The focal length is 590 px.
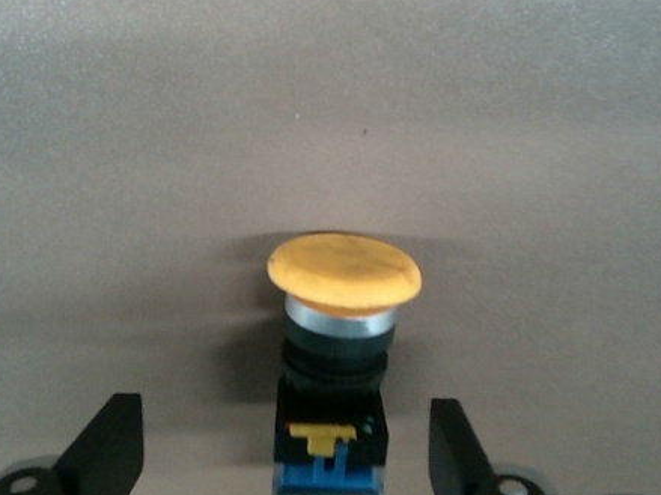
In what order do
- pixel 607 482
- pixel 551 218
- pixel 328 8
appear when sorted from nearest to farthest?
pixel 328 8 < pixel 551 218 < pixel 607 482

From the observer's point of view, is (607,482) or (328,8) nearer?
(328,8)

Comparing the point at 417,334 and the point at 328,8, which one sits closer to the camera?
the point at 328,8

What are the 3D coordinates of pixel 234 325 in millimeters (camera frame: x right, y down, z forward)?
(-29, 23, 174)

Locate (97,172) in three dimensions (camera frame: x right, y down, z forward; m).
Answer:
(-0.063, -0.020, 0.156)

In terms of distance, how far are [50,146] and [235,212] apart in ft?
0.171

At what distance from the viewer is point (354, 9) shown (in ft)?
0.471

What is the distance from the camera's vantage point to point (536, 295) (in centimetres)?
17.4

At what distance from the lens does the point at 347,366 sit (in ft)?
0.476

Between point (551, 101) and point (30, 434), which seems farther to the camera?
point (30, 434)

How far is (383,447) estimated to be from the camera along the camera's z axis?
14.7cm

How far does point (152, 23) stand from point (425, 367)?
125 millimetres

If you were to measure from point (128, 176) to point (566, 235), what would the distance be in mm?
124

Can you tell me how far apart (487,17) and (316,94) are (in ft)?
0.155

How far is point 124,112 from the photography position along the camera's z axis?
150 millimetres

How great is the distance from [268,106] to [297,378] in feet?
0.231

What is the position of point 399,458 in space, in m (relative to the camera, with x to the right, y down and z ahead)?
(0.022, 0.068, 0.193)

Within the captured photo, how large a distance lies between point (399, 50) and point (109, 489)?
0.126 meters

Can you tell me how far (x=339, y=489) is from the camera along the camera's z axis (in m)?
0.151

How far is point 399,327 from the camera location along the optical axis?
176 mm

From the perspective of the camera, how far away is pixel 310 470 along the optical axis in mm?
148

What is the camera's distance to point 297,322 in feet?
0.471

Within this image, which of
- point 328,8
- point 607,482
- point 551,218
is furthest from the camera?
point 607,482
